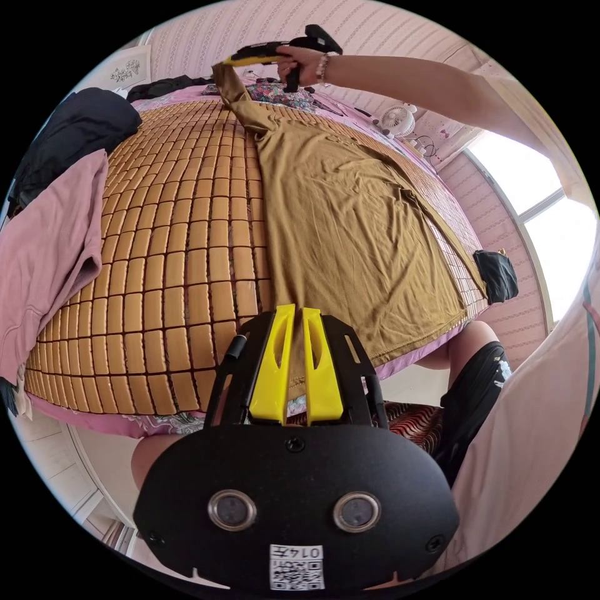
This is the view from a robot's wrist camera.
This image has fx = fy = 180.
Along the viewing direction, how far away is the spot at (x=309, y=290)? 23 centimeters.
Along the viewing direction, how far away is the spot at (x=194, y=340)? 16 centimeters.
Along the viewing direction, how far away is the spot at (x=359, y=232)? 30 centimeters.
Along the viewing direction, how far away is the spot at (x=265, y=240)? 22 centimeters.
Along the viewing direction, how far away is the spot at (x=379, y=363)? 23 centimeters.
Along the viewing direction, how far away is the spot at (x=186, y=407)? 14 centimeters.
